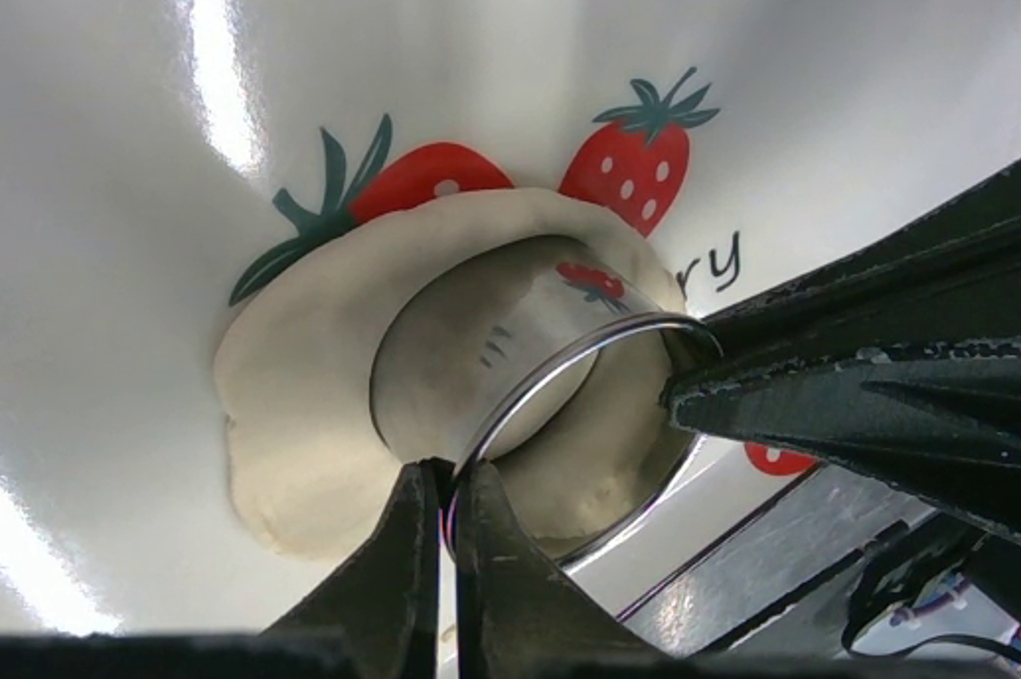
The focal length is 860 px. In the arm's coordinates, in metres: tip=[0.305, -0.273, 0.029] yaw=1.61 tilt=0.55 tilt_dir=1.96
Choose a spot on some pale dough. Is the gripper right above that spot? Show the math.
Pale dough: at (311, 464)
Where the gripper would land: (417, 432)
Offset right in the picture: about -0.018 m
Offset up in the picture: about -0.008 m
Picture right, in the arm's axes = (cos(yaw), sin(yaw)) = (cos(1.61), sin(1.61)) = (-0.039, 0.999)
Picture up, in the arm's axes = (-sin(yaw), cos(yaw)) = (-0.999, -0.039)
Move = offset right * picture right + offset up * picture up = -0.018 * (-0.039, 0.999) + (-0.008) * (-0.999, -0.039) = (0.009, -0.018) m
Goal = tip + move = (0.305, -0.273) + (0.009, -0.018) = (0.314, -0.291) m
Distance to move = sqrt(0.009^2 + (-0.018)^2) = 0.02012 m
Lined up (within 0.02 m)? 0.02012 >= 0.02, so no
